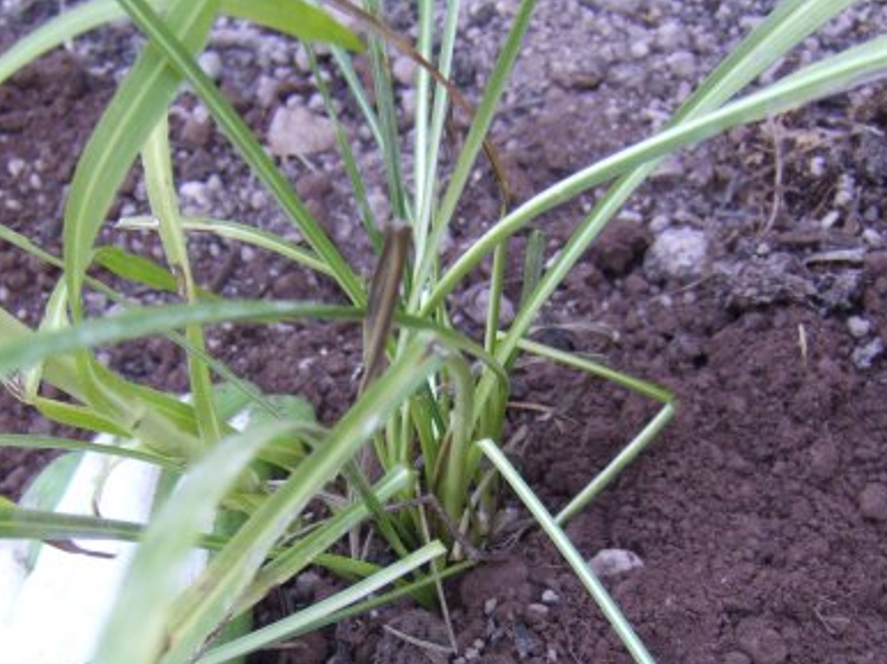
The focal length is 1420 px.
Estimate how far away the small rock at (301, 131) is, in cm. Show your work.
Opposite edges: (267, 132), (335, 132)
Physical size ≈ 2.1 cm
Apparent size = 335 − 267 = 68 px
Depth = focal length × physical size ÷ apparent size = 1420 × 2.1 ÷ 68 = 43.9 cm
